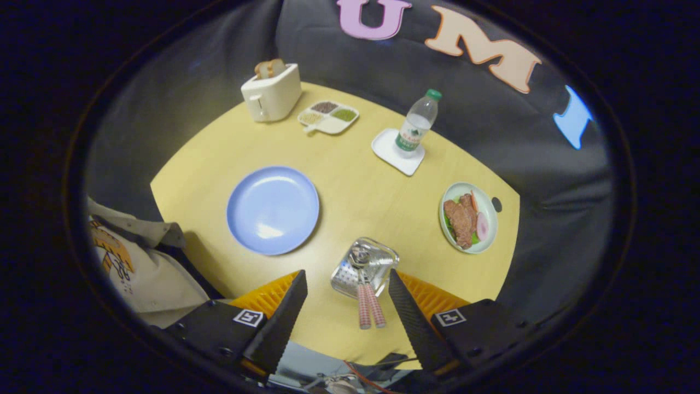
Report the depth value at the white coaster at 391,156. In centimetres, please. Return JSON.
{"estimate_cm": 44.3}
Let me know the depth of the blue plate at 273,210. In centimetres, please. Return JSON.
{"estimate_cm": 35.8}
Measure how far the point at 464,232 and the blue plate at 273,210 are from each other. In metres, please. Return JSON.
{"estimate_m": 0.428}
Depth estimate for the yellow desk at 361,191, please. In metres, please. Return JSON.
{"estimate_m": 0.401}
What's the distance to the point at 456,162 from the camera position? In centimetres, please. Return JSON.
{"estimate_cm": 46.6}
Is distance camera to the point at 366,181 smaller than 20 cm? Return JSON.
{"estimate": false}
